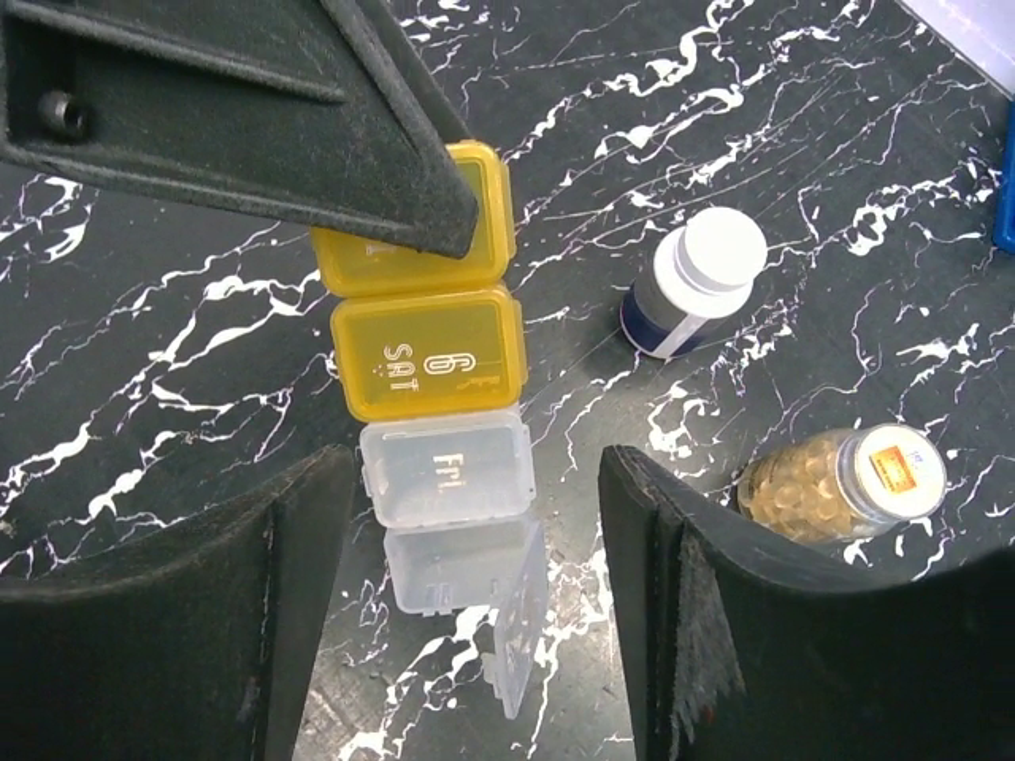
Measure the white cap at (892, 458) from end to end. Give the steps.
True size ≈ 3.8 cm
Opposite edges: (874, 428), (926, 515)
Apparent size = √((926 - 874)² + (515 - 428)²) = 101 px
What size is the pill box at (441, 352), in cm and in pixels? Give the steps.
True size ≈ 4.2 cm
Opposite edges: (336, 363), (523, 345)
Apparent size = √((523 - 336)² + (363 - 345)²) = 188 px
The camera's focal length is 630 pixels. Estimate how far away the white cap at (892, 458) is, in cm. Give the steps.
Depth = focal length × true size / apparent size = 630 × 3.8 / 101 = 23.7 cm
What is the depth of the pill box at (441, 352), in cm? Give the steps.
Depth = focal length × true size / apparent size = 630 × 4.2 / 188 = 14.1 cm
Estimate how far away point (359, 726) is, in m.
0.283
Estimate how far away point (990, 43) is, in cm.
46.0
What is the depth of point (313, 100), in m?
0.111
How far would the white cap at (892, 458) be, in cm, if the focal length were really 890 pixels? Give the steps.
Depth = focal length × true size / apparent size = 890 × 3.8 / 101 = 33.5 cm
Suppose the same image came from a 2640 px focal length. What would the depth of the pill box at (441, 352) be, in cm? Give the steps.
Depth = focal length × true size / apparent size = 2640 × 4.2 / 188 = 59.0 cm
